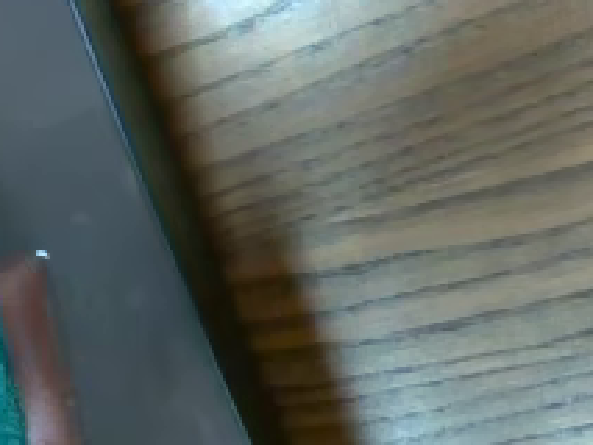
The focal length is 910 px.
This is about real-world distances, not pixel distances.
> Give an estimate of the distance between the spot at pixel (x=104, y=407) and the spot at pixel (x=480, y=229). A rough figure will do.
99 mm
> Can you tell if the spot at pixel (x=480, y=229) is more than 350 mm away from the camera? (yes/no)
no
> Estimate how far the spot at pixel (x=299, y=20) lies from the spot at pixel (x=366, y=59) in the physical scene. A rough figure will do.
16 mm
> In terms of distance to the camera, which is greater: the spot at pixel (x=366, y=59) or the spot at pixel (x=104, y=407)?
the spot at pixel (x=104, y=407)
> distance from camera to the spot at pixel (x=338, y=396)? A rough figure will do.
212 mm
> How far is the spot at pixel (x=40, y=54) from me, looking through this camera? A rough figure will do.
193 mm
